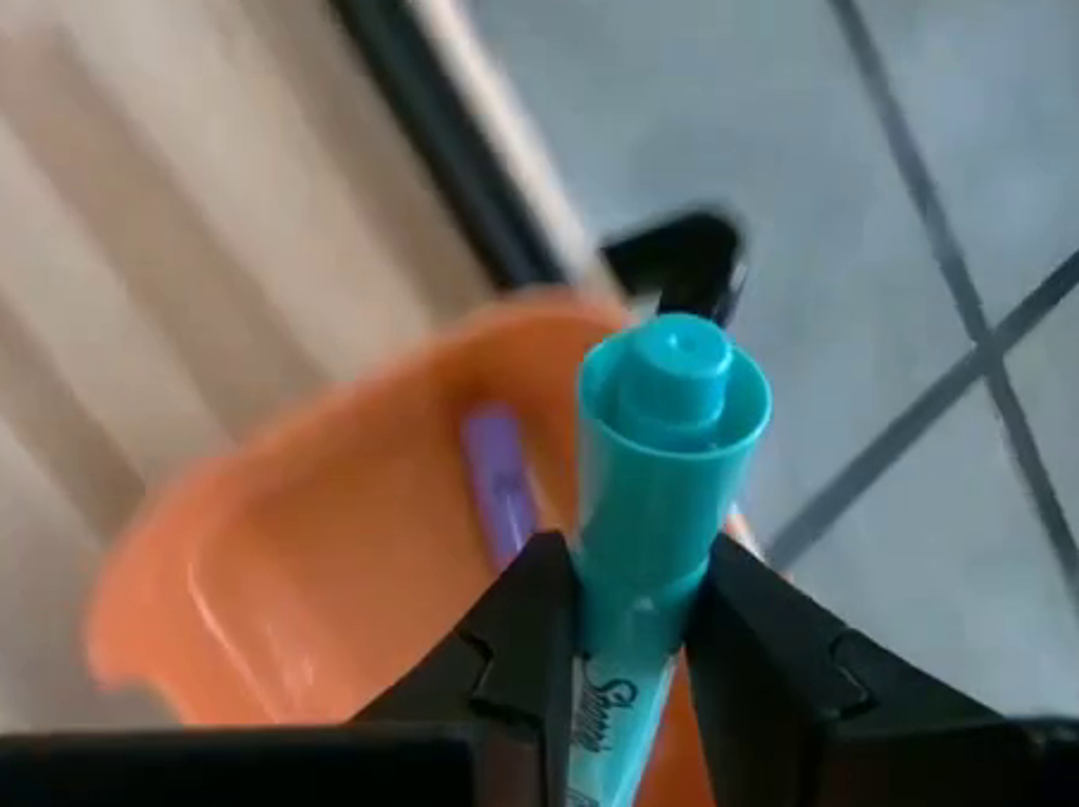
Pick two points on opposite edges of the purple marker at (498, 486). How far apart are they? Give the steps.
Physical size ≈ 1.8 cm
Opposite edges: (474, 492), (530, 479)
Apparent size = √((530 − 474)² + (492 − 479)²) = 57 px
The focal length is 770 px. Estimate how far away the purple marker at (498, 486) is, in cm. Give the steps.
Depth = focal length × physical size ÷ apparent size = 770 × 1.8 ÷ 57 = 24.3 cm
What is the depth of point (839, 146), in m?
1.530
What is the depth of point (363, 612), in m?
0.245
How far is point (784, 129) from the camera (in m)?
1.459
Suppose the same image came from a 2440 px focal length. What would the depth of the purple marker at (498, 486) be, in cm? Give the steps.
Depth = focal length × physical size ÷ apparent size = 2440 × 1.8 ÷ 57 = 77.1 cm
